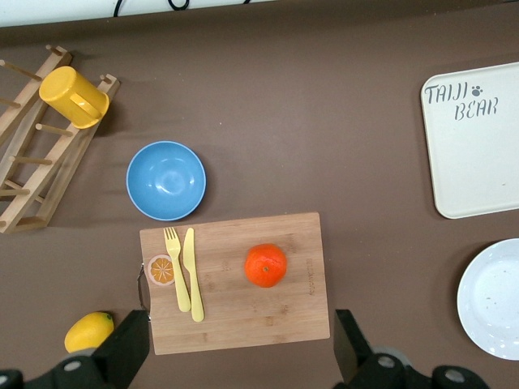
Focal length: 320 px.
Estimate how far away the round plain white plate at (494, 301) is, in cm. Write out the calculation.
Real span: about 19.7 cm
Edges: (487, 247), (487, 352)
Apparent span = 352 - 247 = 105 px
Depth = focal length * real span / apparent span = 320 * 19.7 / 105 = 60.0 cm
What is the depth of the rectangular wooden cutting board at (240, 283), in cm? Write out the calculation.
Real span: about 32.6 cm
Edges: (149, 292), (324, 275)
Apparent span = sqrt((324 - 149)^2 + (292 - 275)^2) = 176 px
Depth = focal length * real span / apparent span = 320 * 32.6 / 176 = 59.3 cm
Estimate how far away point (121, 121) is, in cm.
58.0
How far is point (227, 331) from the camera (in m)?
0.585
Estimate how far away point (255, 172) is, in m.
0.585
